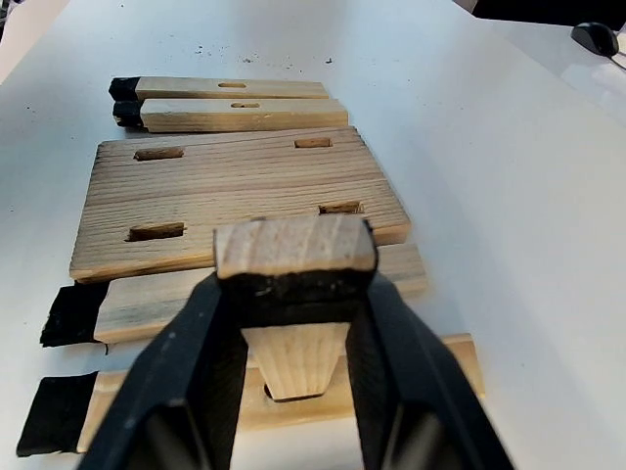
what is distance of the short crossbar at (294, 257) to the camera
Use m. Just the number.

0.066

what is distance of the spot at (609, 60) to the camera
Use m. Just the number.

0.565

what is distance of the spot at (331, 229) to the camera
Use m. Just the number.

0.069

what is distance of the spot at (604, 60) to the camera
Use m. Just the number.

0.563

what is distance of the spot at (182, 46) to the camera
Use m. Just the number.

0.427

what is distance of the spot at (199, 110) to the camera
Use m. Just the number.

0.284

